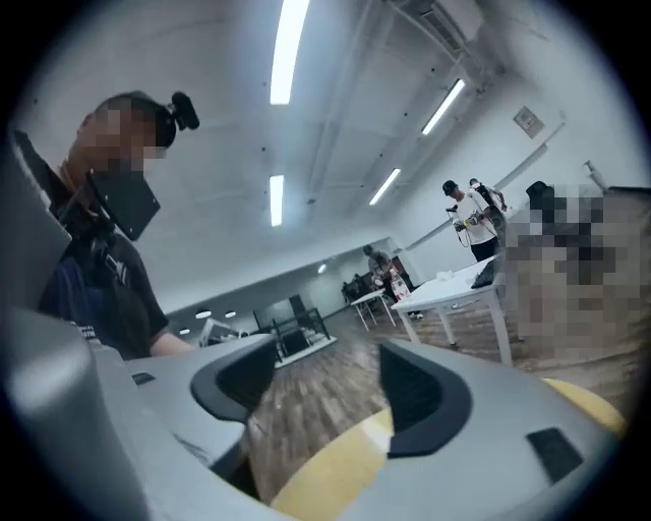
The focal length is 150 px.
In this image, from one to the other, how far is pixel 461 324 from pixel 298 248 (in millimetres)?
4399

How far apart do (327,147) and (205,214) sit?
10.699 ft

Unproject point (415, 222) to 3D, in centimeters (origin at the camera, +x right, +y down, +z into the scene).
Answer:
(324.1, -142.1, 489.9)

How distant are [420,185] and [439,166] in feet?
2.92

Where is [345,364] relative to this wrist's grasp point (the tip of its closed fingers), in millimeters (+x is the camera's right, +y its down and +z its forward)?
(386, 1768, 2325)

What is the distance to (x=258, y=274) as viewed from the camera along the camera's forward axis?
14.140 ft

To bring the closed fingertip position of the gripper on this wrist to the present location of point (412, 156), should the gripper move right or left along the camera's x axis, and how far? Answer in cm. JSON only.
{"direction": "right", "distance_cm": 256.1}

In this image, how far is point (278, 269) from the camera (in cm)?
450.4

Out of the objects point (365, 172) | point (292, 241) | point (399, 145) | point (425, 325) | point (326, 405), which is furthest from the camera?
point (292, 241)

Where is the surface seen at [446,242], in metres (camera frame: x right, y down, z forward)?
(3.937, -0.637, 4.191)

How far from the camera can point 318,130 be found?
244.8 cm

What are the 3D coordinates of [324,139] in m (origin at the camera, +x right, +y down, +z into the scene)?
(0.019, -2.351, 2.497)

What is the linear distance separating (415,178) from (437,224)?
5.448 feet

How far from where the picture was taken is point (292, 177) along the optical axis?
335.8cm

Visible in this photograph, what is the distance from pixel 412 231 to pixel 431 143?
9.795 feet

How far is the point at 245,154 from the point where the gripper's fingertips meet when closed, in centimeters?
343.8

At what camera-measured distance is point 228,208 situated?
11.170 ft

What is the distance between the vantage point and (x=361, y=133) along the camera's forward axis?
2.69 m

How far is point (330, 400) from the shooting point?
1547 millimetres

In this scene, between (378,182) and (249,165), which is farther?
(378,182)

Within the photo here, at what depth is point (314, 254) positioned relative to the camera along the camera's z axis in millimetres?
4932

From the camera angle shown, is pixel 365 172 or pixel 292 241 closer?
pixel 365 172

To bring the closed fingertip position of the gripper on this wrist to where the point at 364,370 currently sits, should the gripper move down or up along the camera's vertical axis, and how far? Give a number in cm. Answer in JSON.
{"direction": "down", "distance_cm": 153.4}

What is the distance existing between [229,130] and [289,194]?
7.037 ft

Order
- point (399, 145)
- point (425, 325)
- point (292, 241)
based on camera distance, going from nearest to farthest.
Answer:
point (425, 325)
point (399, 145)
point (292, 241)

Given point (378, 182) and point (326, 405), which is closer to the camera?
point (326, 405)

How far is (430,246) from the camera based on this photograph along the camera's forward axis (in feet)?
15.64
